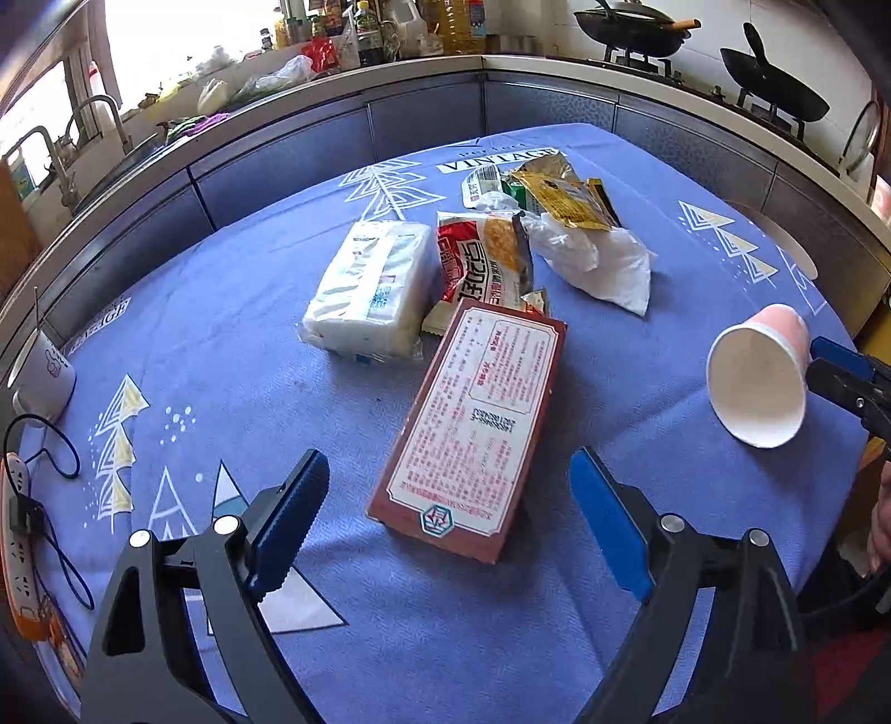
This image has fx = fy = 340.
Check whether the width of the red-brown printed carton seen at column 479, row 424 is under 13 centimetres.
yes

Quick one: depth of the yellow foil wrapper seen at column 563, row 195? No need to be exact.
23 centimetres

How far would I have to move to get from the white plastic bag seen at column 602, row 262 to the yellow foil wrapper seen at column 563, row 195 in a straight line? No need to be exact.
6 centimetres

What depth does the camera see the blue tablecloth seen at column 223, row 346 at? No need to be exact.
22 centimetres

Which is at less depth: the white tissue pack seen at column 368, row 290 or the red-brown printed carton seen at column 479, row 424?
the red-brown printed carton

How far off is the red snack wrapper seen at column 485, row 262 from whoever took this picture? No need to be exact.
20 centimetres

